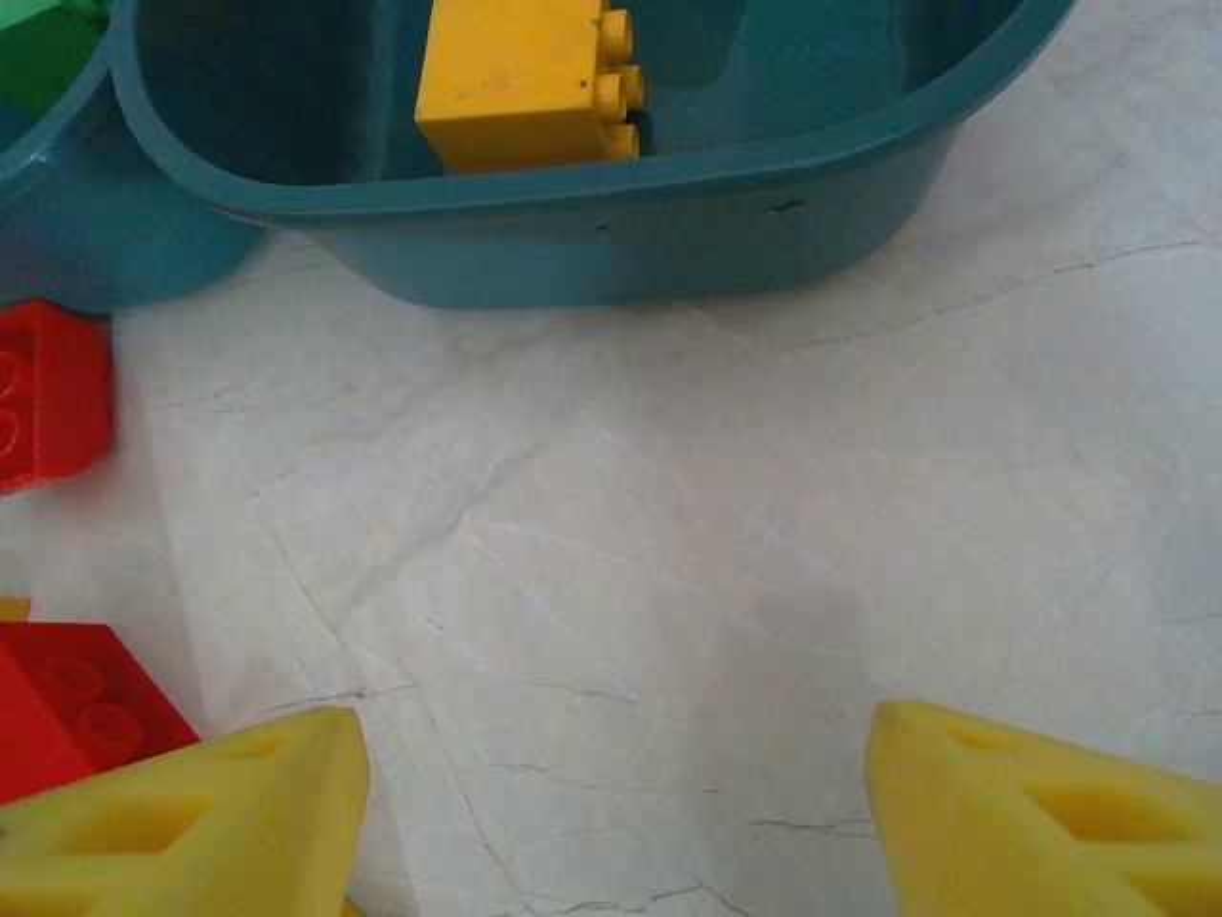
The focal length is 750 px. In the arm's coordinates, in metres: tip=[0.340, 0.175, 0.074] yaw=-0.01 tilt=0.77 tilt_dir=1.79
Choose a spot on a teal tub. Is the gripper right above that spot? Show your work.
Teal tub: at (573, 211)
Spot straight below the gripper: (679, 720)
Gap right in the picture ≈ -0.004 m
Gap up in the picture ≈ 0.074 m
Picture right, in the arm's axes = (cos(yaw), sin(yaw)) = (cos(-0.01), sin(-0.01)) = (1.000, -0.010)
Picture up, in the arm's axes = (-sin(yaw), cos(yaw)) = (0.010, 1.000)
Move = gap right · picture right + gap up · picture up = -0.004 · (1.000, -0.010) + 0.074 · (0.010, 1.000) = (-0.003, 0.074) m
Goal = tip + move = (0.340, 0.175) + (-0.003, 0.074) = (0.337, 0.249) m
Distance to move = √((-0.003)² + 0.074²) = 0.074 m
Lined up (within 0.02 m)? 0.074 ≥ 0.02, so no
